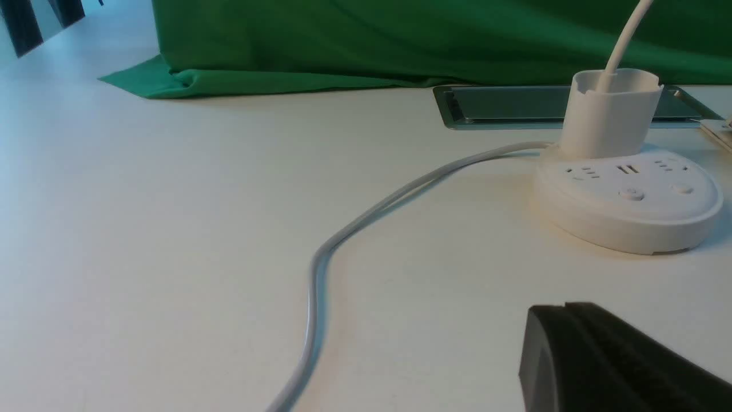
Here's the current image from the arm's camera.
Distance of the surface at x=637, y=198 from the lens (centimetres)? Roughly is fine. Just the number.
34
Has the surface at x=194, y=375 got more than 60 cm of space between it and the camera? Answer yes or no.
No
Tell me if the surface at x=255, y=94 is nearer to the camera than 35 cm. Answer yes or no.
No
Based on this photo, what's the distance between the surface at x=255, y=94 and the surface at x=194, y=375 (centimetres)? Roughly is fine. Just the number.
37
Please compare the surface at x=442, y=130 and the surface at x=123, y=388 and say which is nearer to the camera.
surface at x=123, y=388
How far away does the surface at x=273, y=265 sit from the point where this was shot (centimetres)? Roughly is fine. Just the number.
34
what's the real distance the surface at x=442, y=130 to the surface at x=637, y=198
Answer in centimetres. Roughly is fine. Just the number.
20
